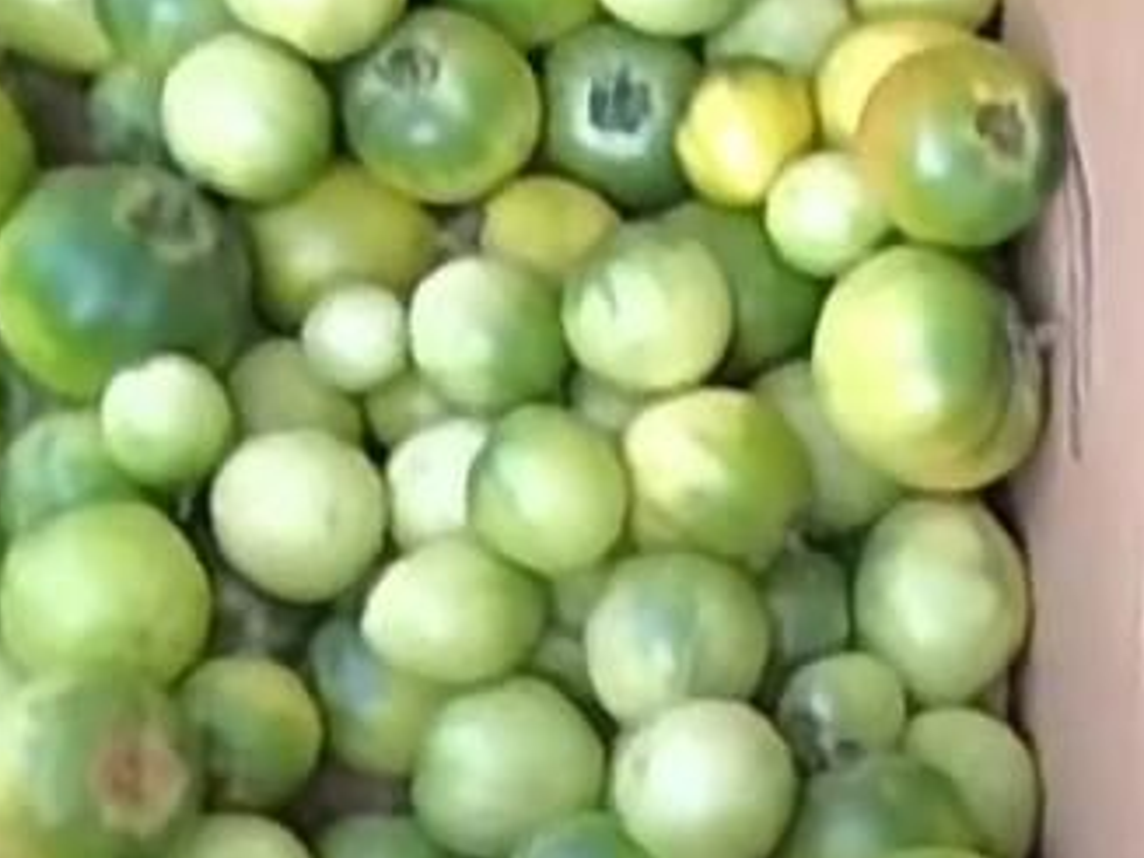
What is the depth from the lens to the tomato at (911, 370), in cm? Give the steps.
Edges: (924, 249), (924, 495)
Actual size across the line of sight ≈ 4.9 cm
Size in the image = 495 − 249 = 246 px
Focal length ≈ 2380 px
Depth = focal length × actual size / size in the image = 2380 × 4.9 / 246 = 47.4 cm
